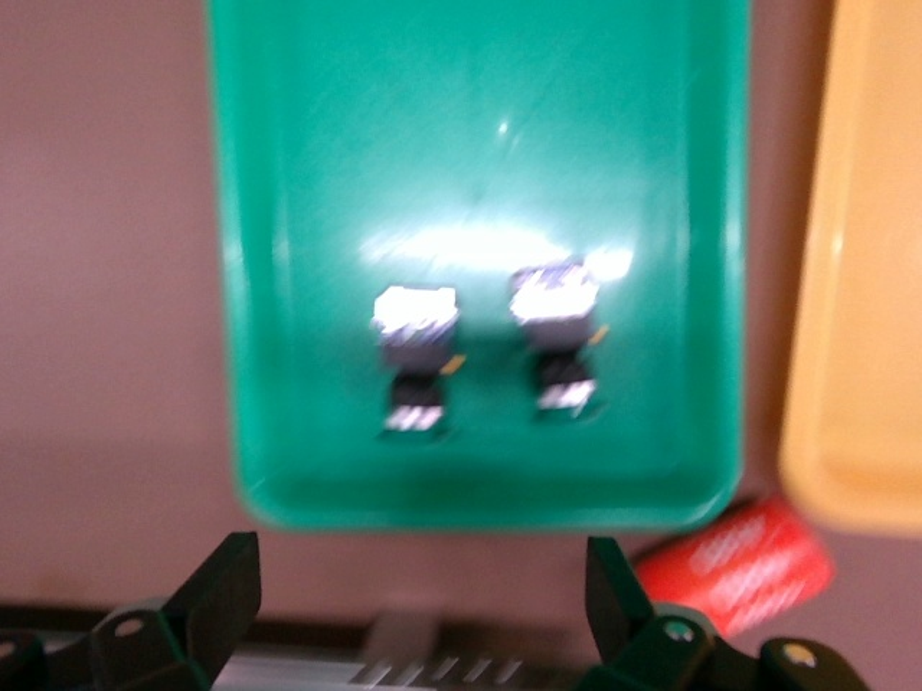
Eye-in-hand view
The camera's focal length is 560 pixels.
**State the lateral offset of the yellow tray @ x=853, y=418 with respect to the gripper tips. Give it in cm.**
21.3 cm right

**Given the gripper's current pointing direction, how far ahead of the fingertips is the green tray @ x=411, y=143? Give it in cm.**
about 14.1 cm

**What two moves in the plane normal to the approach direction would put the TCP in line with the green tray @ x=411, y=143? Give it in cm.**
1.5 cm left and 15.0 cm up

**Report the distance the yellow tray @ x=853, y=418 lies ahead of the fingertips along the gripper's heading. Give it in cm.**
about 12.1 cm

